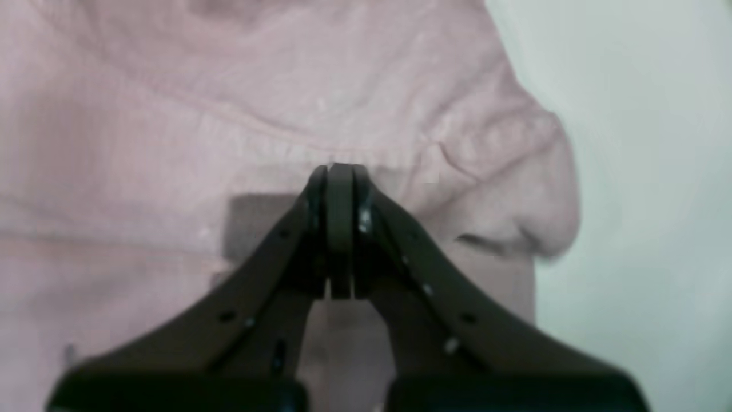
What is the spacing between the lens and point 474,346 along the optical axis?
5.1cm

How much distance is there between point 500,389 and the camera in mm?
38

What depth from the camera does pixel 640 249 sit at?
14.8 cm

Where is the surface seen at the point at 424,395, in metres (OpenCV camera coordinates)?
(0.007, 0.023, 0.038)

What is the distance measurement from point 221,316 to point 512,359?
5.0cm

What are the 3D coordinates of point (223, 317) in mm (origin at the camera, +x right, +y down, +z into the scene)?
(-26, 20, 58)

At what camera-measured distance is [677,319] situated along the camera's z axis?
0.156 metres

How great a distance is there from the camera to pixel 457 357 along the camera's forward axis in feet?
0.176

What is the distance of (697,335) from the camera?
158 mm

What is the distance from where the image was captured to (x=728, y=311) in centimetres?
15.8

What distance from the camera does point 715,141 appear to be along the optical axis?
145 mm

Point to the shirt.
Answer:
(172, 115)
